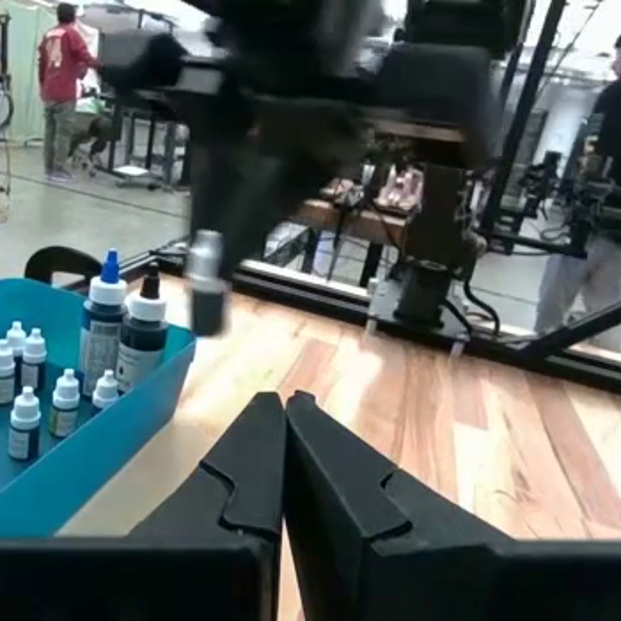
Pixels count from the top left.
- to avoid bumping into the white cap @ x=16, y=336, should the gripper go left or right?
- right
- From the gripper's fingertips, is the white-capped bottle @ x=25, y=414 at most 20 cm away in a straight line? True or false?
- false
